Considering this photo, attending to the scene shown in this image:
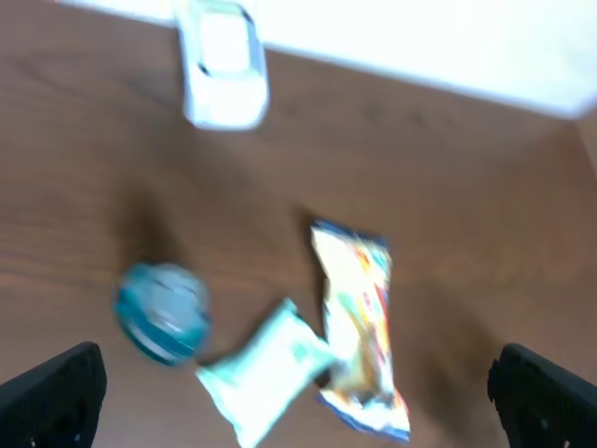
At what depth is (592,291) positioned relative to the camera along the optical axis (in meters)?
0.678

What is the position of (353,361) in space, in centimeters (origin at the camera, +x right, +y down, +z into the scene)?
(5.7, 14.0, 41.3)

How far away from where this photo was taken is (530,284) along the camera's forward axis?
62.2 centimetres

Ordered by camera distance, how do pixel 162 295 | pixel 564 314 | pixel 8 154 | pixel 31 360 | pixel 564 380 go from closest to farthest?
1. pixel 564 380
2. pixel 162 295
3. pixel 31 360
4. pixel 8 154
5. pixel 564 314

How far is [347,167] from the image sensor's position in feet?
1.825

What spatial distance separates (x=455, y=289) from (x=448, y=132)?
273 millimetres

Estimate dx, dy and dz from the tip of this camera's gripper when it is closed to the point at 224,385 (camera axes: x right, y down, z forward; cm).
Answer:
(-6.6, 11.3, 27.1)

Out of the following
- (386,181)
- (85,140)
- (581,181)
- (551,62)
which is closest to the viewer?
(85,140)

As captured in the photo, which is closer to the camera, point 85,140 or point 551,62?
point 85,140

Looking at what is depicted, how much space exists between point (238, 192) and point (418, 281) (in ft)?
0.861

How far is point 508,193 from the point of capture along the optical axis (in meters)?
0.681

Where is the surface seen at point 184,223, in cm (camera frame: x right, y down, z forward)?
(-12.2, -0.1, 43.4)

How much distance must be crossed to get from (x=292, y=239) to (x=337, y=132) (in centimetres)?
18.4

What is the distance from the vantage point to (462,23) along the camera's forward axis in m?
0.586

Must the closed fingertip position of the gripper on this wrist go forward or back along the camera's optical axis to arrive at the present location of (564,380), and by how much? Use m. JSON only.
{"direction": "back", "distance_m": 0.023}

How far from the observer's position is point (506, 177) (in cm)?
69.5

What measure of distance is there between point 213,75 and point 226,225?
0.165 metres

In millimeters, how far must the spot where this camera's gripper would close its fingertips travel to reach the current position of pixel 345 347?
344

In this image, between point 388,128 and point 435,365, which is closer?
point 435,365

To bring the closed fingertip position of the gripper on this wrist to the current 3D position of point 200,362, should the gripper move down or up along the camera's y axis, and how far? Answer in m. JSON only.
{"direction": "down", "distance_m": 0.101}

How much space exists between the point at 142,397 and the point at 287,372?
134 millimetres

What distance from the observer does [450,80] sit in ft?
2.313

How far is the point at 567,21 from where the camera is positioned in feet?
1.993

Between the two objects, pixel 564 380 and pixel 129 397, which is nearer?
pixel 564 380

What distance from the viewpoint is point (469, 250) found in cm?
59.3

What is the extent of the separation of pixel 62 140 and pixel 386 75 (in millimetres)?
486

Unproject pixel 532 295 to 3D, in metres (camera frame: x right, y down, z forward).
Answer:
(0.358, 0.109, 0.615)
